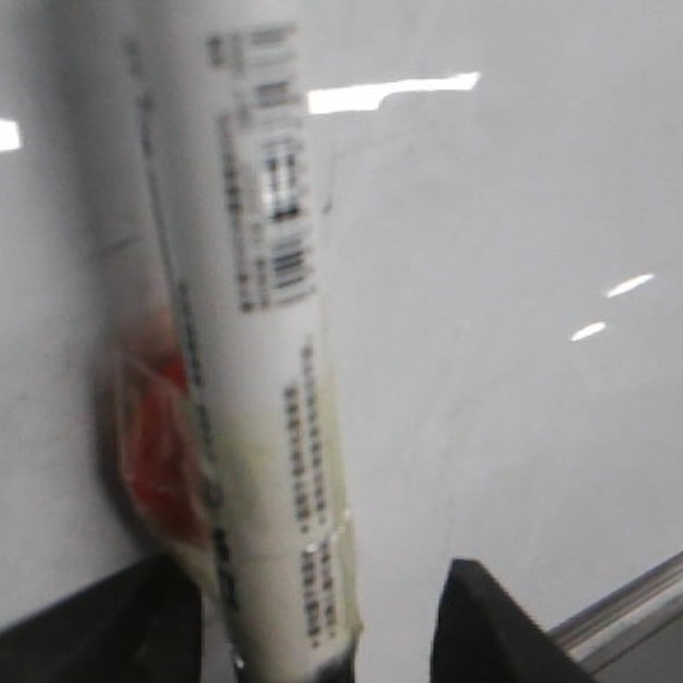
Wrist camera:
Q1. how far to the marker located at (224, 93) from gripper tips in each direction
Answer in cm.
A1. left by 0.8 centimeters / up by 6.9 centimeters / back by 2.2 centimeters

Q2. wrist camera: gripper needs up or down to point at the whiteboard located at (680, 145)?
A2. up

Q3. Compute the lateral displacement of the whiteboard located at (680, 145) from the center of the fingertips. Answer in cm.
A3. right by 6.7 centimeters

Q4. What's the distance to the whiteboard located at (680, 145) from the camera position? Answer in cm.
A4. 15.5 centimeters

